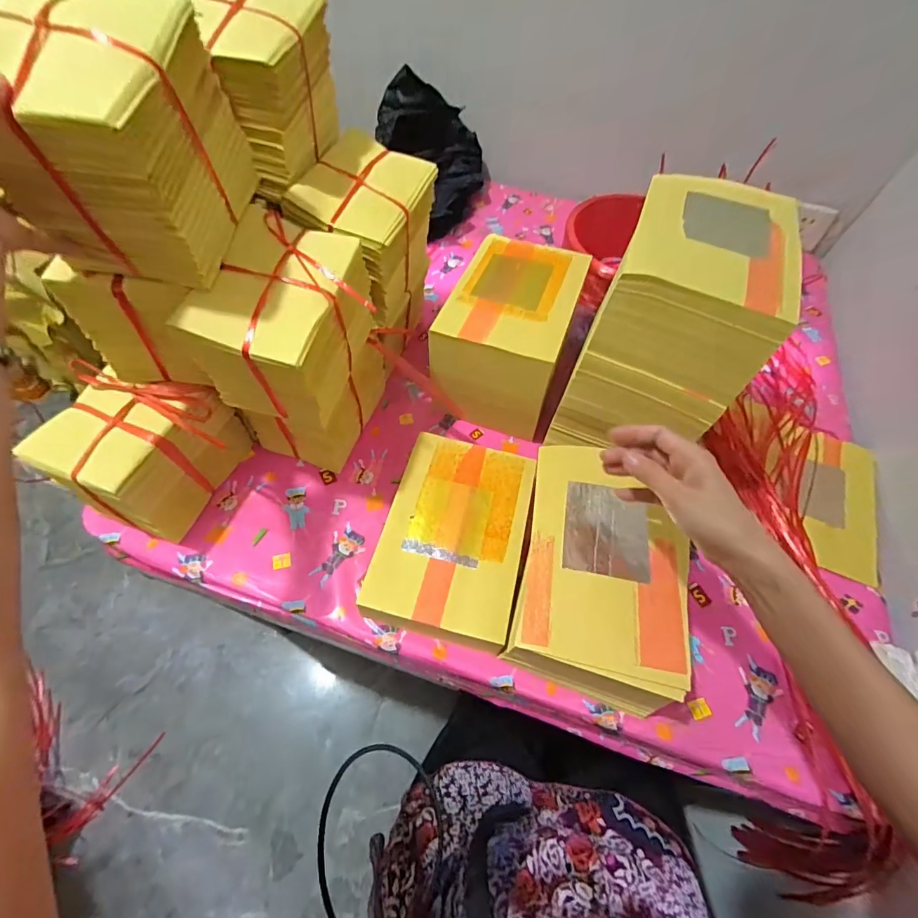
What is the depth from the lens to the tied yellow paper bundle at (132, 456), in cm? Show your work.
Edges: (43, 423), (185, 536)
Real size parallel to the image plane ≈ 21.6 cm
Size in pixels = √((185 − 43)² + (536 − 423)²) = 181 px
Focal length ≈ 440 px
Distance = focal length × real size ÷ size in pixels = 440 × 21.6 ÷ 181 = 52.5 cm
